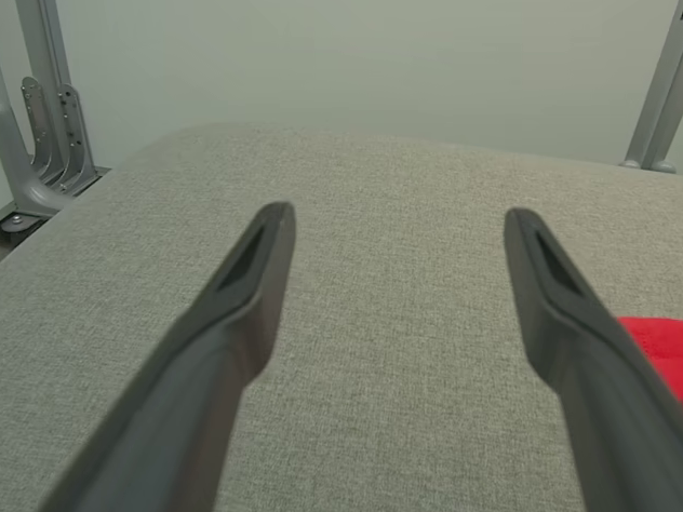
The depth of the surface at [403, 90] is 79.4 cm.
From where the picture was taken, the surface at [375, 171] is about 45.3 cm away.
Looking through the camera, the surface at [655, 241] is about 37.9 cm away.
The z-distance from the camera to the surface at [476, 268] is 34.9 cm.
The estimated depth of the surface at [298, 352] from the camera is 29.7 cm.
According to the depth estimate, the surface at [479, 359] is 29.3 cm from the camera.
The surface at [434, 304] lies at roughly 32.4 cm from the camera.
